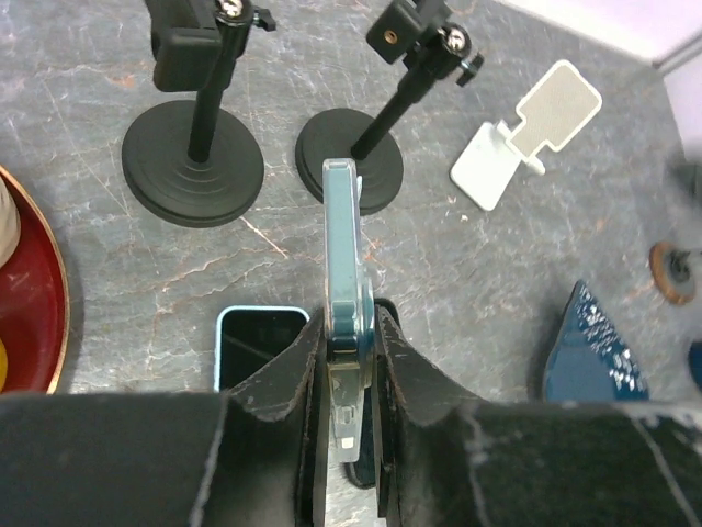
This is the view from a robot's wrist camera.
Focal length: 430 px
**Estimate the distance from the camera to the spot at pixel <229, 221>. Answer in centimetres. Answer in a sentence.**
The spot at pixel <229, 221> sits about 36.2 cm away.

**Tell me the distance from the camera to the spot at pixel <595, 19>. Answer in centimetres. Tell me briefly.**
70.1 cm from the camera.

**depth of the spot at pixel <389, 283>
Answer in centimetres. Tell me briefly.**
Roughly 41.3 cm from the viewpoint.

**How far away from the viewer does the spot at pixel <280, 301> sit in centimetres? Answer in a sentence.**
It's 36.4 cm away.

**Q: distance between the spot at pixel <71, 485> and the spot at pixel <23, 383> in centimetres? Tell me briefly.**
Straight line: 31.5 cm.

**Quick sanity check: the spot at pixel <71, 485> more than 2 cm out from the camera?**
Yes.

